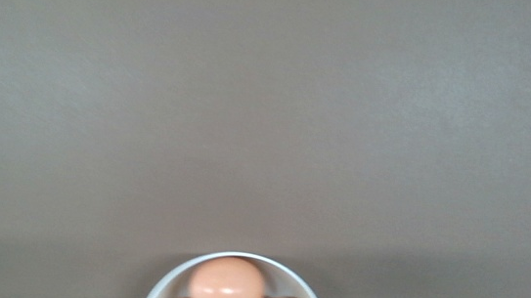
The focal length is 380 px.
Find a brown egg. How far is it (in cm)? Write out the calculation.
Position in the image: (225, 283)
Edge pixels: (190, 291), (263, 285)
Apparent size = √((263 − 190)² + (291 − 285)²) = 73 px
Real size ≈ 4.6 cm
Distance = focal length × real size / apparent size = 380 × 4.6 / 73 = 23.9 cm
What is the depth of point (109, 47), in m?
0.260
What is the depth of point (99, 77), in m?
0.262
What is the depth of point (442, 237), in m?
0.272
